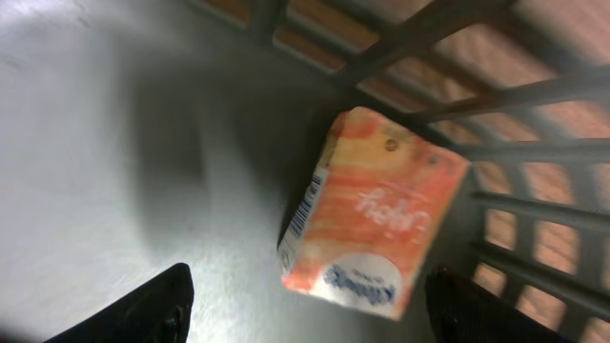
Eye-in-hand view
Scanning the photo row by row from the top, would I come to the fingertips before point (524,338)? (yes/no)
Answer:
Yes
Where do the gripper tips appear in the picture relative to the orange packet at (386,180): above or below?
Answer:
Below
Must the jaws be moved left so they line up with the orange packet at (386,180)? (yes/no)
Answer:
No
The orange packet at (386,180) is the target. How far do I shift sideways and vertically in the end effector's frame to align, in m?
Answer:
Right by 0.03m, up by 0.02m
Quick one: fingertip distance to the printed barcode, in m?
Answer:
0.03m
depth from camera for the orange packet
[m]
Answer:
0.11m
